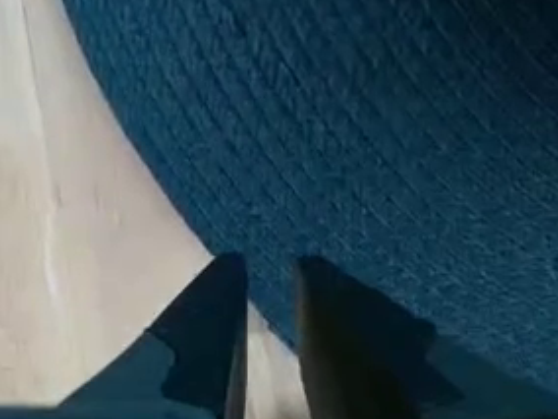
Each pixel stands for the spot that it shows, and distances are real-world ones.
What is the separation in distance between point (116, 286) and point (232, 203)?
0.038 meters

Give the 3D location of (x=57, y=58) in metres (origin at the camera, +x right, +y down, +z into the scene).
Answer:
(-0.053, -0.036, 0.146)

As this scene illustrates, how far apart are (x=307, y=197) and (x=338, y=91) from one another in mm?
25

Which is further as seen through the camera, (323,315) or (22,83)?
(22,83)

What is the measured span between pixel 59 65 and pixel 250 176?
5.3 cm

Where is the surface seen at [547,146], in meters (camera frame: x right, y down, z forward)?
(0.057, -0.014, 0.141)

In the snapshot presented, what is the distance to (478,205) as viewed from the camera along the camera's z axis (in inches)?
5.77

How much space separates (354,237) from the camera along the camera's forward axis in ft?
0.495

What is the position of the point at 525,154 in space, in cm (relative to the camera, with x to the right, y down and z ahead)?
(5.3, -1.2, 14.2)

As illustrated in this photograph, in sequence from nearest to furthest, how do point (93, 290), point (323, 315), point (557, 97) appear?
point (323, 315), point (557, 97), point (93, 290)

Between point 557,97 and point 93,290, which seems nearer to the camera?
point 557,97

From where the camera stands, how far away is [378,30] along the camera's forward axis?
137 mm

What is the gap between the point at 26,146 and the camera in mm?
153

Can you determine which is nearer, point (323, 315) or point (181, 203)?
point (323, 315)

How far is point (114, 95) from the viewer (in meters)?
0.146

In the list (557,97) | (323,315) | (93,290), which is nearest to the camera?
(323,315)

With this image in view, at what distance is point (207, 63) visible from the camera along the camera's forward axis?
143 millimetres

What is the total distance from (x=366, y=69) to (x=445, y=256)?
4.6 centimetres

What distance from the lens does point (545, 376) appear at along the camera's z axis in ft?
0.513

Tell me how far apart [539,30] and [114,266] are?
0.111 m

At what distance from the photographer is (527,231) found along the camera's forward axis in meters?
0.147

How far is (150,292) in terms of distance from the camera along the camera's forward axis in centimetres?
16.1

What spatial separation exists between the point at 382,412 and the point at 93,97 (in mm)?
107
